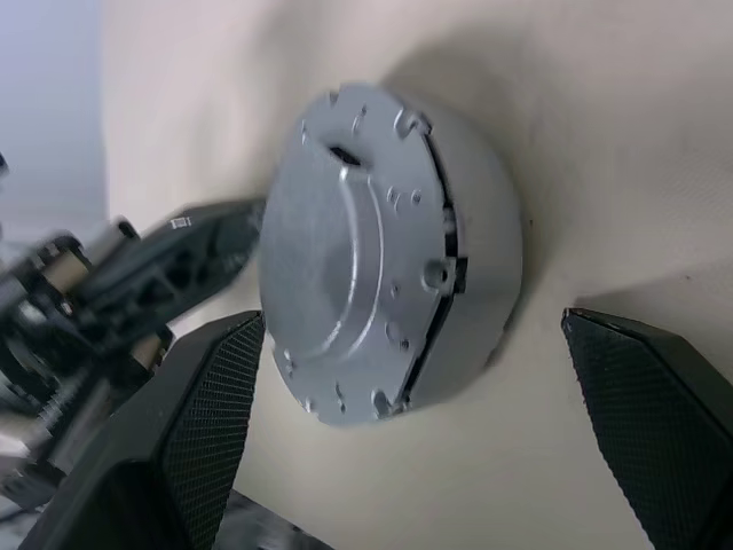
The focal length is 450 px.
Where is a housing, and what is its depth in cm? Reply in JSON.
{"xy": [481, 241], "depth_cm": 8.9}
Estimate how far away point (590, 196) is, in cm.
9.7
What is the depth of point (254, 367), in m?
0.091
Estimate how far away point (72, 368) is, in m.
0.142
